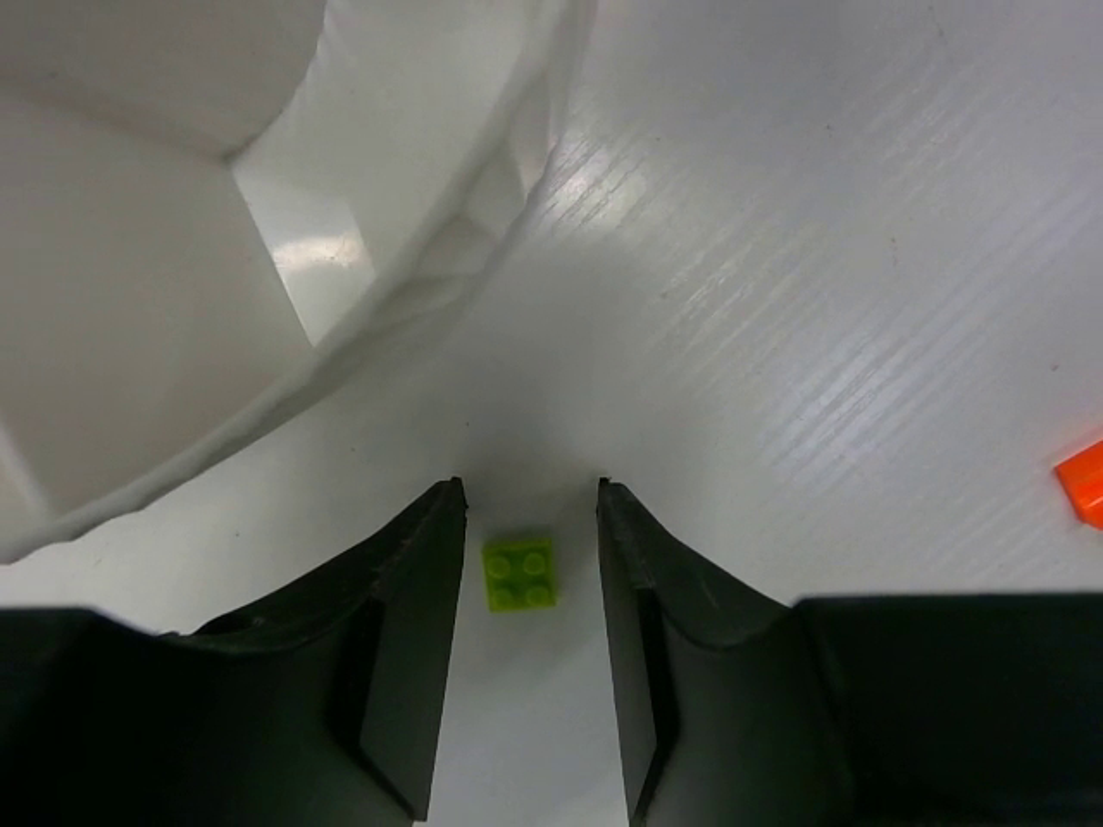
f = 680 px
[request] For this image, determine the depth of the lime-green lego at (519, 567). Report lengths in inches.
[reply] Estimated at 6.0in.
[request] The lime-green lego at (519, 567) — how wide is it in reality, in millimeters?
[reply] Something like 16mm.
